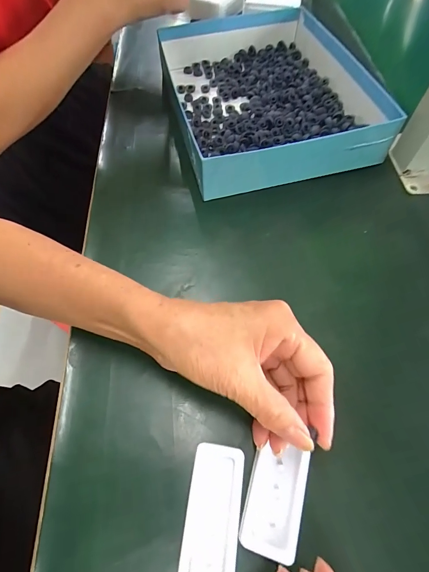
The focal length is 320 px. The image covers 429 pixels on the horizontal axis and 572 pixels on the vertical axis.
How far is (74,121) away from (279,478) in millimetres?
513

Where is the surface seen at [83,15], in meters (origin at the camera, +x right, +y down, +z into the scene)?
(-0.130, -0.267, 0.303)

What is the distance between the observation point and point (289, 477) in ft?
0.775

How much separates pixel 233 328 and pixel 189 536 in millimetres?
145

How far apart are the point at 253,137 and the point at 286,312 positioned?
10.89 inches

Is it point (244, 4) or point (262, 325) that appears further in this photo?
point (244, 4)

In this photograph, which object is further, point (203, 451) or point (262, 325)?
point (203, 451)

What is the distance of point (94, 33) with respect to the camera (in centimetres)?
33.6

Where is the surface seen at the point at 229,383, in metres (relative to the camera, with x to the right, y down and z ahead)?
(0.008, 0.057, 0.191)

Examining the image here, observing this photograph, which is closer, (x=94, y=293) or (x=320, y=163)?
(x=94, y=293)

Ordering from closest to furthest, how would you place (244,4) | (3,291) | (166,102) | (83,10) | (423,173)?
(3,291) < (83,10) < (423,173) < (166,102) < (244,4)

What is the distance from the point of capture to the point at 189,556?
21.6 cm

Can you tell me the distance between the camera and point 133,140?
1.361ft

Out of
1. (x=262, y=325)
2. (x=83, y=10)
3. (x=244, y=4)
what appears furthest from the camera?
(x=244, y=4)

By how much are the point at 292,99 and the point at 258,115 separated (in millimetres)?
50

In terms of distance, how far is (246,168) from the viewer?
0.338 meters

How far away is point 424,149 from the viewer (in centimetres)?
35.2

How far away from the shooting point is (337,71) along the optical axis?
434 millimetres

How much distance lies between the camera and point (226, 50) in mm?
495

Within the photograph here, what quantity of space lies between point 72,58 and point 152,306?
30.2 centimetres

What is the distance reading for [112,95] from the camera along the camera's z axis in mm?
476

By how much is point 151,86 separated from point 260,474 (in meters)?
0.527

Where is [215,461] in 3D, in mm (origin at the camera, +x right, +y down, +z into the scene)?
(0, 128, 240)
